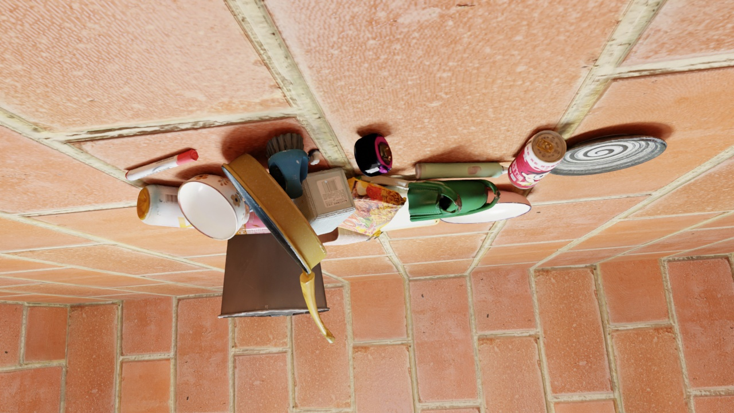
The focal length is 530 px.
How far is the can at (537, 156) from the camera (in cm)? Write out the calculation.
Edge pixels: (510, 181), (561, 135)
Real span across the view ≈ 10.3 cm
Span in pixels = √((561 − 510)² + (181 − 135)²) = 69 px
Depth = focal length × real span / span in pixels = 530 × 10.3 / 69 = 79.1 cm
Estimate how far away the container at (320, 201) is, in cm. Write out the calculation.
Edge pixels: (309, 173), (343, 222)
Real span across the view ≈ 9.8 cm
Span in pixels = √((343 − 309)² + (222 − 173)²) = 60 px
Depth = focal length × real span / span in pixels = 530 × 9.8 / 60 = 86.6 cm
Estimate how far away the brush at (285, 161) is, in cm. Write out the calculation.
Edge pixels: (283, 133), (294, 198)
Real span across the view ≈ 9.2 cm
Span in pixels = √((294 − 283)² + (198 − 133)²) = 66 px
Depth = focal length × real span / span in pixels = 530 × 9.2 / 66 = 73.9 cm
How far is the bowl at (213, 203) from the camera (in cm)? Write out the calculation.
Edge pixels: (191, 178), (231, 238)
Real span across the view ≈ 11.7 cm
Span in pixels = √((231 − 191)² + (238 − 178)²) = 72 px
Depth = focal length × real span / span in pixels = 530 × 11.7 / 72 = 86.1 cm
